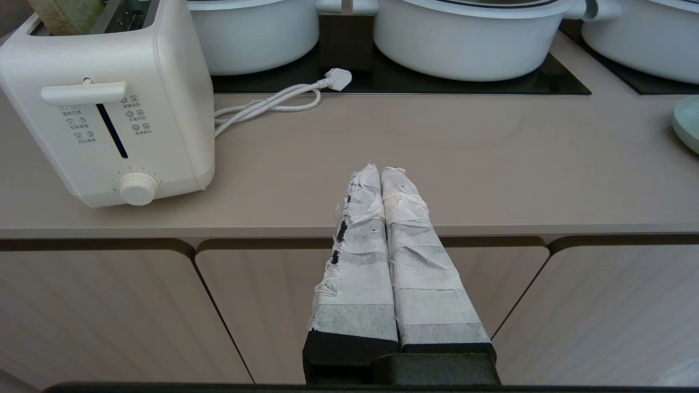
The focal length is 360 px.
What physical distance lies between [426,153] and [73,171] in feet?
1.229

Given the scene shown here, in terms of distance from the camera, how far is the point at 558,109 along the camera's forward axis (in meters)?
0.537

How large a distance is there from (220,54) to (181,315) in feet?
1.268

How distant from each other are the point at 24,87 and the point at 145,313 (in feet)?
1.068

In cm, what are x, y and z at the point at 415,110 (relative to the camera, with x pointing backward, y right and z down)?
(-52.5, 9.6, -13.4)

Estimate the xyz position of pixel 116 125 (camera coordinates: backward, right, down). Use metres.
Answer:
(-0.298, -0.197, -0.063)

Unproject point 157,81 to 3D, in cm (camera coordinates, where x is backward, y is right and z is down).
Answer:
(-28.3, -15.4, -9.6)

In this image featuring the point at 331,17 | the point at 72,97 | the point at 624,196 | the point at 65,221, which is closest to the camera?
the point at 72,97

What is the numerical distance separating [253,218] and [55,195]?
23.2 cm

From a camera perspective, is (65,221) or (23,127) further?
(23,127)

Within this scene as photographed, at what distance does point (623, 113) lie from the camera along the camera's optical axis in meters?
0.537

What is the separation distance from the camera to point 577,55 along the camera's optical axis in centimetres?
67.4

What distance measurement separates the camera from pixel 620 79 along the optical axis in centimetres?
61.1

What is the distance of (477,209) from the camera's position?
393 mm

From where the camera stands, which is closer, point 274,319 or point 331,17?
point 274,319

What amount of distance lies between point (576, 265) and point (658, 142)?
22.5 cm

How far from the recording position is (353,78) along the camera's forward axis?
58.8cm

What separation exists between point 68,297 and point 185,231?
0.754 ft

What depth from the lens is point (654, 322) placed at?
0.547 meters

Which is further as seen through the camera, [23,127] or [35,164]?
[23,127]

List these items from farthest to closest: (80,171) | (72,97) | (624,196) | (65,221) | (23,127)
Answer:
1. (23,127)
2. (624,196)
3. (65,221)
4. (80,171)
5. (72,97)

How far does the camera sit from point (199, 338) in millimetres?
544

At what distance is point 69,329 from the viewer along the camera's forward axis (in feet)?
1.696
